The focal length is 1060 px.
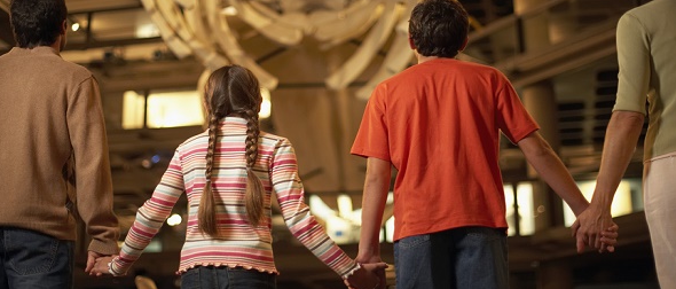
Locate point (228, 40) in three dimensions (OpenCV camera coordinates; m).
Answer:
(-0.61, -0.57, 5.89)

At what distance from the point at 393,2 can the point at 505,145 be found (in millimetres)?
5448

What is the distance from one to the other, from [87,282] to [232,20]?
371cm

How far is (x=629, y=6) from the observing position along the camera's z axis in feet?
33.5

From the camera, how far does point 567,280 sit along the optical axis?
10.8 metres

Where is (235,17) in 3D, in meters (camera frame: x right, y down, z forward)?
(-0.81, -1.00, 8.38)

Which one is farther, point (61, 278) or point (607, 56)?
point (607, 56)

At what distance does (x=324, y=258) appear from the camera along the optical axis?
274 cm

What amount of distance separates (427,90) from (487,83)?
148 millimetres

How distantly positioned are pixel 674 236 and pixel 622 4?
8546mm

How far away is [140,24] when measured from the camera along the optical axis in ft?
33.1

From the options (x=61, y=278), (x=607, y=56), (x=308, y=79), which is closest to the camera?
(x=61, y=278)

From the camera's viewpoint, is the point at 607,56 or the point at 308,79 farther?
the point at 607,56

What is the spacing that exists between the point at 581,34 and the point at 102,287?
5.58 metres

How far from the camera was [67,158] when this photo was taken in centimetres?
263

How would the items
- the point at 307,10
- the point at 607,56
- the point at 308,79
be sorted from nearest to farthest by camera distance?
1. the point at 307,10
2. the point at 308,79
3. the point at 607,56

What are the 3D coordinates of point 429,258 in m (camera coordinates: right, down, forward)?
(0.21, 0.26, 2.44)

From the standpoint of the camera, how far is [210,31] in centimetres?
595

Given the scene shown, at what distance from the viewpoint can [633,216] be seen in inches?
387

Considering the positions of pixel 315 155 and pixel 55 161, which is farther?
pixel 315 155

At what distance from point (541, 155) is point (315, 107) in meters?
5.18

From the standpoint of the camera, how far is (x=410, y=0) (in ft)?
19.1

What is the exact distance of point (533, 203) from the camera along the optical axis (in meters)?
10.0
